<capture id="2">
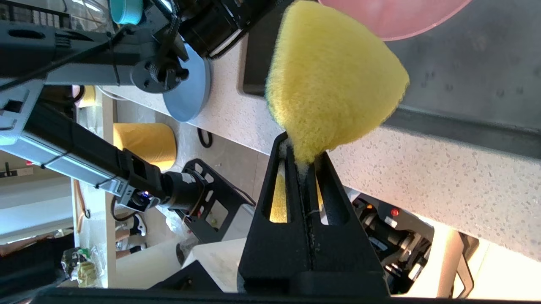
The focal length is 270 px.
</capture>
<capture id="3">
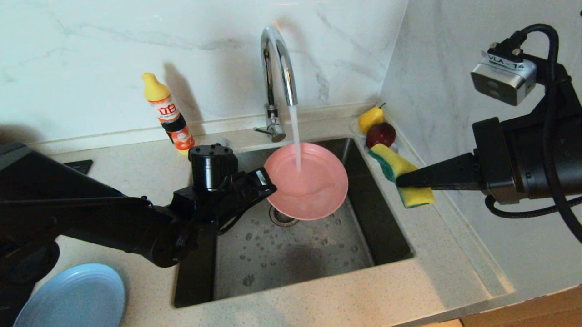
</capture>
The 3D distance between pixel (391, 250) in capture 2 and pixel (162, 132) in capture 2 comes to 207.3 cm.
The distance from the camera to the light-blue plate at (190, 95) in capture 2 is 64.7 cm.
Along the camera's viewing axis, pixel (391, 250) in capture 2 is 99.8 cm out.
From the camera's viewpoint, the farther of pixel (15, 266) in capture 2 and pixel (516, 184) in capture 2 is pixel (15, 266) in capture 2.
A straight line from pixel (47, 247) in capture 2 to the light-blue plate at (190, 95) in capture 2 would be 306.6 cm long.
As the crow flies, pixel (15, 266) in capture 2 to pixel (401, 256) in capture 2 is 329.0 cm.
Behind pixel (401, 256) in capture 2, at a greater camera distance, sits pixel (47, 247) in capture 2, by 165.1 cm.
